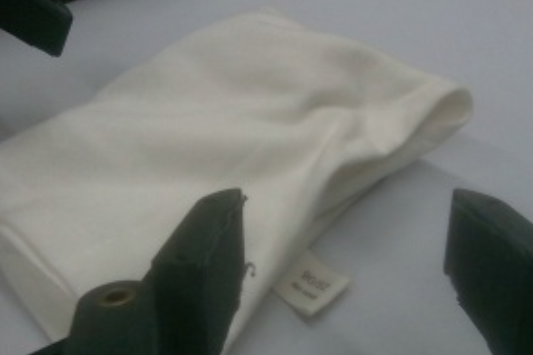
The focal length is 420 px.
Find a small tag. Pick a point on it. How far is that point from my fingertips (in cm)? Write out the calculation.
Where the fingertips would meet: at (341, 223), depth ≈ 11.2 cm
Small tag: at (314, 283), depth ≈ 16.2 cm
Forward = object depth − fingertip depth = 16.2 − 11.2 = 5.0 cm
Right of the fingertips ≈ -0.7 cm
Down from the fingertips ≈ 2.7 cm
Distance = √(forward² + right² + down²) = √(5.0² + (-0.7)² + 2.7²) = 5.7 cm
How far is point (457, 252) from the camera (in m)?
0.092
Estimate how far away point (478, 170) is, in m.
0.206
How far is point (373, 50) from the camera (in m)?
0.184
